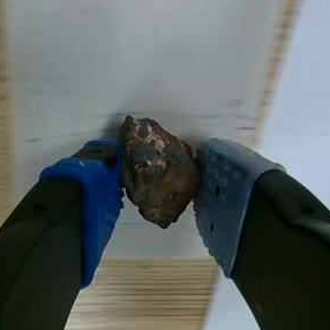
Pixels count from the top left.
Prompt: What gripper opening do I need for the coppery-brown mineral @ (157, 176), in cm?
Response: 2.1 cm

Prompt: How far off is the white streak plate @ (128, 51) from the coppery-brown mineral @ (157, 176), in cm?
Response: 3.9 cm

